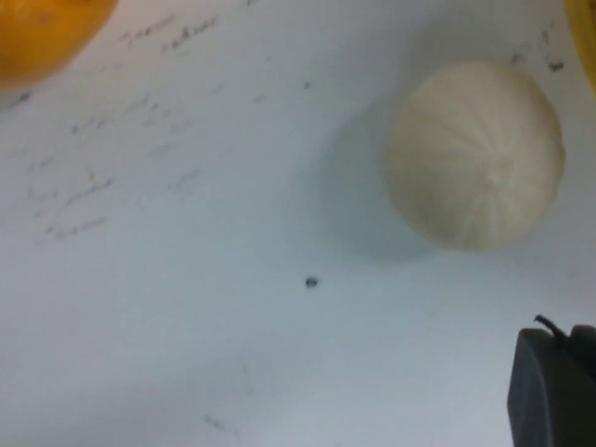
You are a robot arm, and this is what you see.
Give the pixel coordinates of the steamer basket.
steamer basket not found
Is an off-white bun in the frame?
yes
